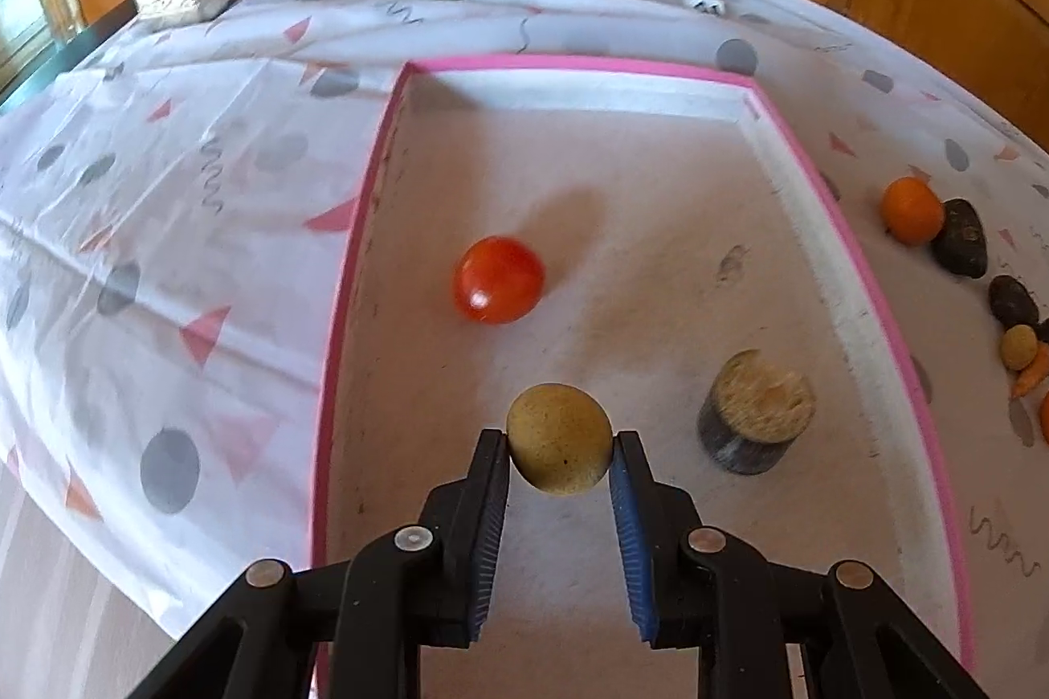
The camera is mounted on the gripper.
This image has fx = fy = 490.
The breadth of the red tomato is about three centimetres.
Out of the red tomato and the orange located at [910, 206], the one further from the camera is the orange.
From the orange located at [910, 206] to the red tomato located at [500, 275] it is twenty-two centimetres.
